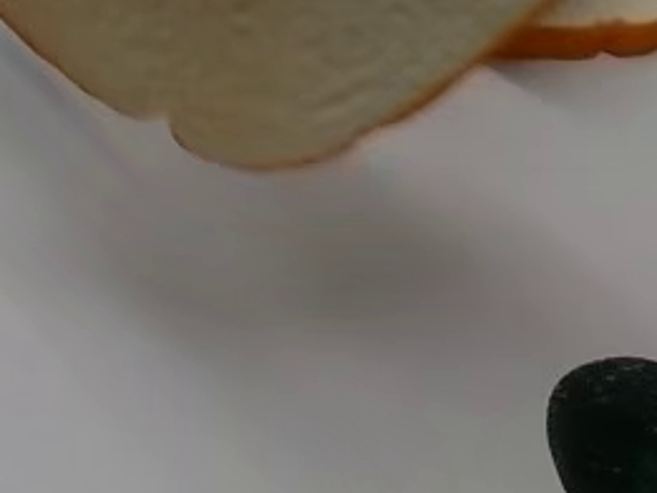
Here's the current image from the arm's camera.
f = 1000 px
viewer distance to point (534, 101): 34.0 cm
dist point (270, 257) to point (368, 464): 6.8 cm
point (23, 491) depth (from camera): 21.9 cm
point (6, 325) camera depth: 25.3 cm
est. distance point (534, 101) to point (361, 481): 15.7 cm
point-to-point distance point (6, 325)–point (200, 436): 6.3 cm
